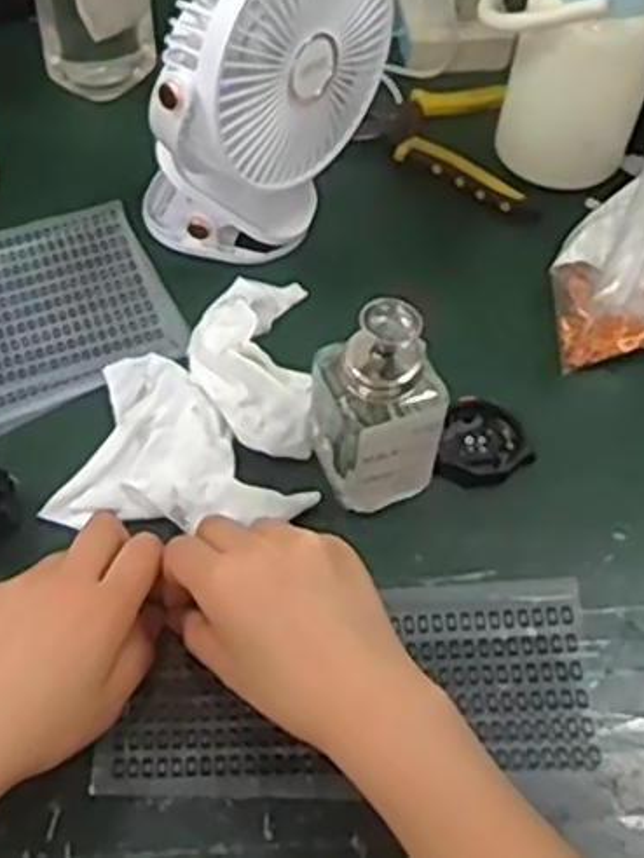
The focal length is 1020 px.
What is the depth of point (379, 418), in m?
0.479
